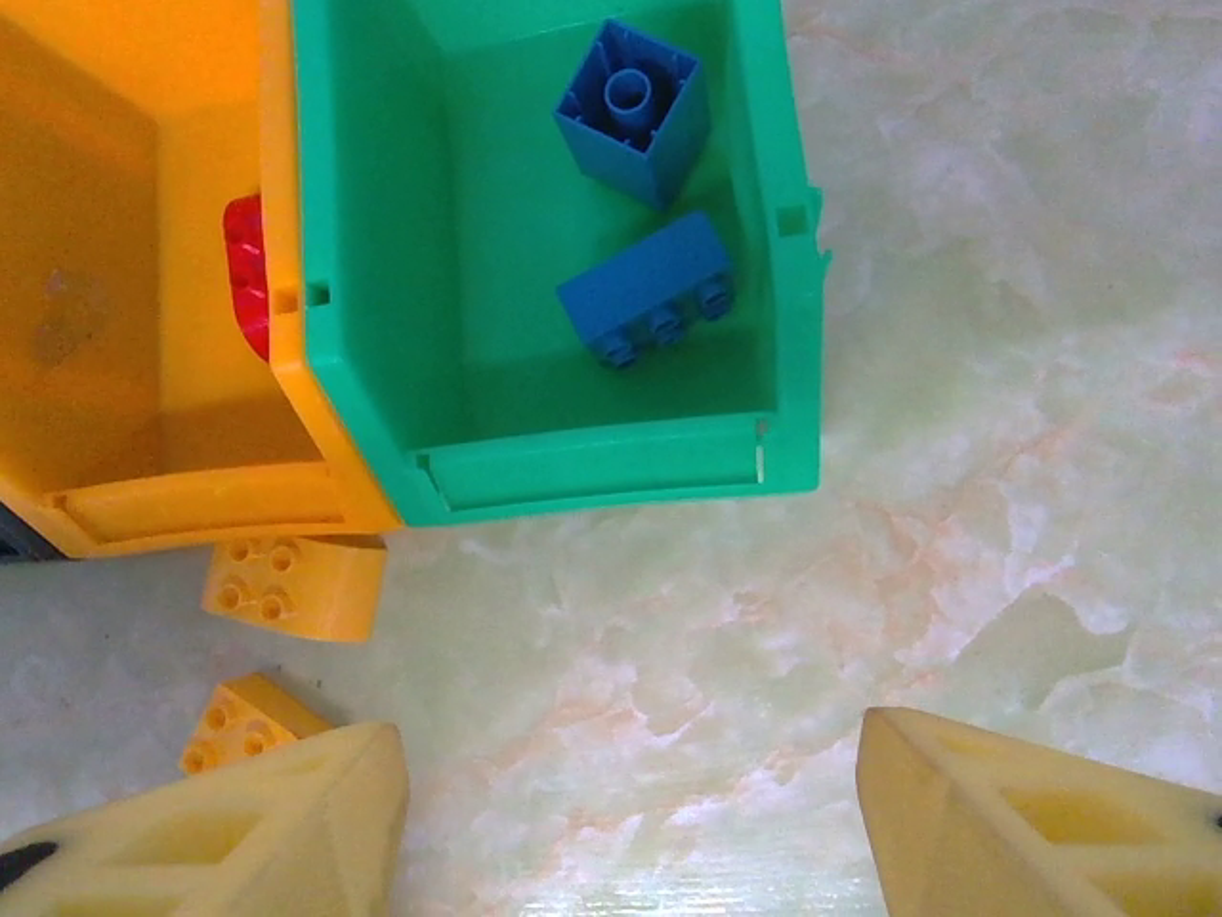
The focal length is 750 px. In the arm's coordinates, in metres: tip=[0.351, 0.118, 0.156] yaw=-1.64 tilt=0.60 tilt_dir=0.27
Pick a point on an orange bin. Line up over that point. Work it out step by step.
Orange bin: pixel (149, 438)
Going straight down, the gripper lands at: (730, 630)
Offset right in the picture ≈ -0.204 m
Offset up in the picture ≈ 0.069 m
Picture right, in the arm's axes = (cos(yaw), sin(yaw)) = (cos(-1.64), sin(-1.64)) = (-0.069, -0.998)
Picture up, in the arm's axes = (-sin(yaw), cos(yaw)) = (0.998, -0.069)
Move = offset right · picture right + offset up · picture up = -0.204 · (-0.069, -0.998) + 0.069 · (0.998, -0.069) = (0.083, 0.199) m
Target = tip + move = (0.351, 0.118) + (0.083, 0.199) = (0.434, 0.317) m
Length of the move = √(0.083² + 0.199²) = 0.216 m
Lined up already (within 0.02 m)? 0.216 ≥ 0.02, so no
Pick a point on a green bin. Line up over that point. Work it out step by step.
Green bin: pixel (451, 211)
Going straight down, the gripper lands at: (730, 630)
Offset right in the picture ≈ -0.087 m
Offset up in the picture ≈ 0.142 m
Picture right, in the arm's axes = (cos(yaw), sin(yaw)) = (cos(-1.64), sin(-1.64)) = (-0.069, -0.998)
Picture up, in the arm's axes = (-sin(yaw), cos(yaw)) = (0.998, -0.069)
Move = offset right · picture right + offset up · picture up = -0.087 · (-0.069, -0.998) + 0.142 · (0.998, -0.069) = (0.148, 0.077) m
Target = tip + move = (0.351, 0.118) + (0.148, 0.077) = (0.499, 0.195) m
Length of the move = √(0.148² + 0.077²) = 0.167 m
Lined up already (within 0.02 m)? 0.167 ≥ 0.02, so no
